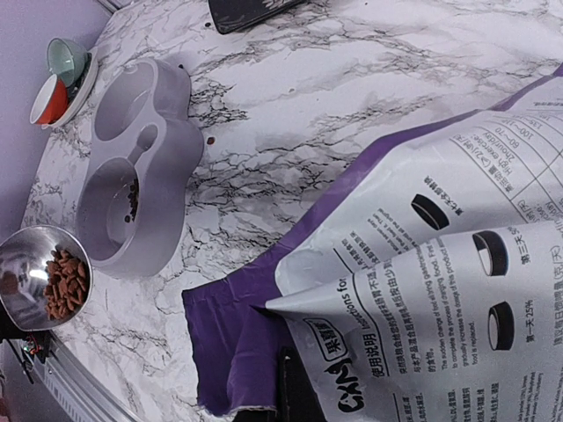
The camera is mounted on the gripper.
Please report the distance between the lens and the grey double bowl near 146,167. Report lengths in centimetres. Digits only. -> 29.3
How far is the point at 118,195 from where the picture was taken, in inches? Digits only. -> 14.3
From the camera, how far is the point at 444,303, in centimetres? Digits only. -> 7.7
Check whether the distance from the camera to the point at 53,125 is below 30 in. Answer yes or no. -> Yes
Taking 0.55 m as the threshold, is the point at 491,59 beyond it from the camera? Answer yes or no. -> No
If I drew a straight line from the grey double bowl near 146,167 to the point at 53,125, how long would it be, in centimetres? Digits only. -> 41.9
